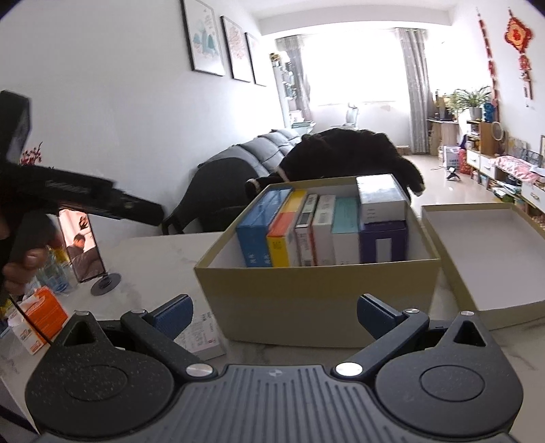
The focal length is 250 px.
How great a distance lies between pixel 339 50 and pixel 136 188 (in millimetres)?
4276

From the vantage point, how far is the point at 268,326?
273 millimetres

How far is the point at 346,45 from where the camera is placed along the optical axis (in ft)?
11.15

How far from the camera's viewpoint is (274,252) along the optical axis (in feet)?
1.14

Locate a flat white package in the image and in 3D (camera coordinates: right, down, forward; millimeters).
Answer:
[201, 337], at (-93, 127, 292)

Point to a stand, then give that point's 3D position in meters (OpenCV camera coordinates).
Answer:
(106, 284), at (-0.379, 0.109, 0.474)

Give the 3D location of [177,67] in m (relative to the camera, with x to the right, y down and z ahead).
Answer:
(-0.584, -0.999, 1.199)

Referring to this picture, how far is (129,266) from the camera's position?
0.54 metres

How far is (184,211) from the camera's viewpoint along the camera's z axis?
1.23m

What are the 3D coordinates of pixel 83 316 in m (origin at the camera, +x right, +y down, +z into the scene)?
(-0.071, 0.029, 0.071)

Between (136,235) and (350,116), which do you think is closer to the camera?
(136,235)

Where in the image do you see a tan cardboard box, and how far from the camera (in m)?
(317, 300), 0.237 m

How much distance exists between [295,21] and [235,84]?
6.100 feet

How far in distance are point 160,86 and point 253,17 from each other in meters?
2.54

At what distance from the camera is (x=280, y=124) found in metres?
3.43

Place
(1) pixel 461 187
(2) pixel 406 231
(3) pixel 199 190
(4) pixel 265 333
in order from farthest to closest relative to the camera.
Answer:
(1) pixel 461 187 → (3) pixel 199 190 → (2) pixel 406 231 → (4) pixel 265 333

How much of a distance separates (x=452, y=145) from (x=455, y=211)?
3.94 meters

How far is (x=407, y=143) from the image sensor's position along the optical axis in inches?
156.09

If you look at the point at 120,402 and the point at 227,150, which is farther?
the point at 227,150

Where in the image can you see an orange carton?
(44, 310)

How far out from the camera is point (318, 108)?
408.1cm
